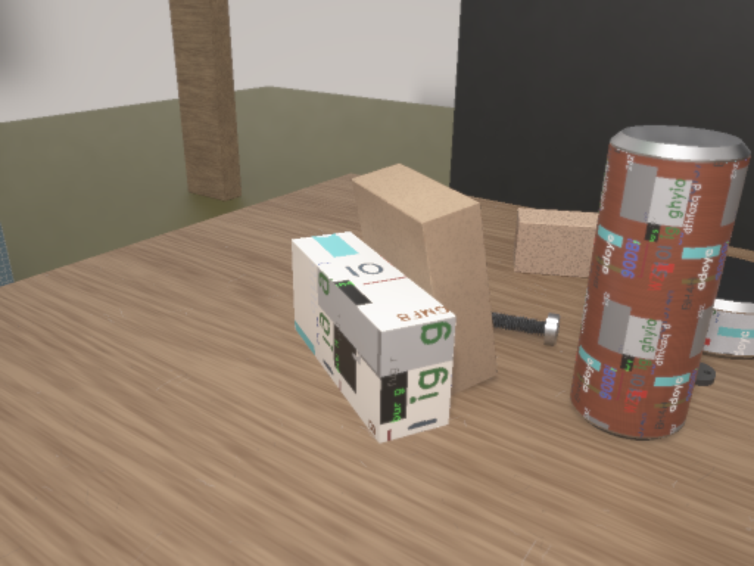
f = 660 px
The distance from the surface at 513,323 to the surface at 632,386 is 4 in.
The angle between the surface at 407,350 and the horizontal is 90 deg.
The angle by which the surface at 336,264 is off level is 0 deg.
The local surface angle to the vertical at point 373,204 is 11 deg.
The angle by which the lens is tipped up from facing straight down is 66 deg.
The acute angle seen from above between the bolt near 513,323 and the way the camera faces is 70 deg.
